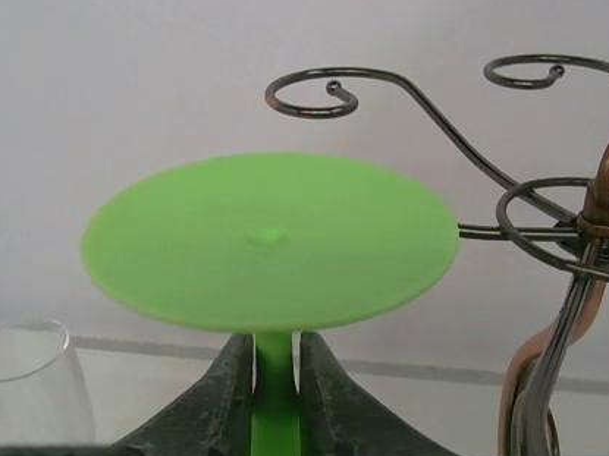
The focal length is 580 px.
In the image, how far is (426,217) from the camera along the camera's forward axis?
118 millimetres

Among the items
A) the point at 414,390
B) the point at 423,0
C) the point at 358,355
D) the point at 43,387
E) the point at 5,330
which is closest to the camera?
the point at 43,387

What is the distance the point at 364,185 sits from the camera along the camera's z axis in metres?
0.13

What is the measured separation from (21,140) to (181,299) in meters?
0.53

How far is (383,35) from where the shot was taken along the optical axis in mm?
454

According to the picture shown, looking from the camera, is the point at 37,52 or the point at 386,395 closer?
the point at 37,52

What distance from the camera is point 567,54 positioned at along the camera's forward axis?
1.436ft

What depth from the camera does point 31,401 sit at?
283mm

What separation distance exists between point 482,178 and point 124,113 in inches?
12.57

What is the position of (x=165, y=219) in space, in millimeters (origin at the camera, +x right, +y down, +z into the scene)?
(-29, -2, 118)

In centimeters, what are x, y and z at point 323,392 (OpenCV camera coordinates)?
(0.3, 2.9, 9.8)

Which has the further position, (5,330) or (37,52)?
(37,52)

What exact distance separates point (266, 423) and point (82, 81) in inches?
18.28

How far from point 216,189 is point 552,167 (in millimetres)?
417

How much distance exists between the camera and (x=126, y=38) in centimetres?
48.6

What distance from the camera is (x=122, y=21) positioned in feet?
1.57

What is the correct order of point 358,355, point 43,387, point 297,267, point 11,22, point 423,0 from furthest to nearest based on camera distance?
point 358,355 > point 11,22 > point 423,0 > point 43,387 > point 297,267

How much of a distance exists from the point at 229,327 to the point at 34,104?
20.34 inches

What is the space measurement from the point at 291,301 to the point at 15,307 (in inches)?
26.22

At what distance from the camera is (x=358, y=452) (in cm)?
7.3

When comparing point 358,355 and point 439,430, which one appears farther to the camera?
point 358,355

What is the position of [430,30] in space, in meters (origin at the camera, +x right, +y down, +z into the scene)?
(0.094, -0.148, 0.447)

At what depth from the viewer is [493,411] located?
526 millimetres
